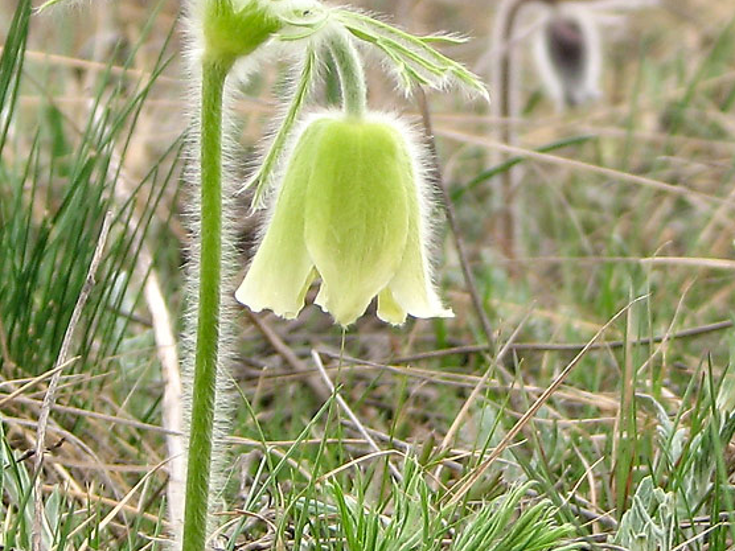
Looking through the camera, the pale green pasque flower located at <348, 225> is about 17.0 in away.
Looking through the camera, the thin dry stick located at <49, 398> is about 19.1 in away.
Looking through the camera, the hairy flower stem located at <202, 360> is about 17.4 in away.
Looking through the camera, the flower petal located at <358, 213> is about 17.0 in away.
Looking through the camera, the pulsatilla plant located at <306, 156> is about 17.1 in away.
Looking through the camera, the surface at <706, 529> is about 20.4 in away.
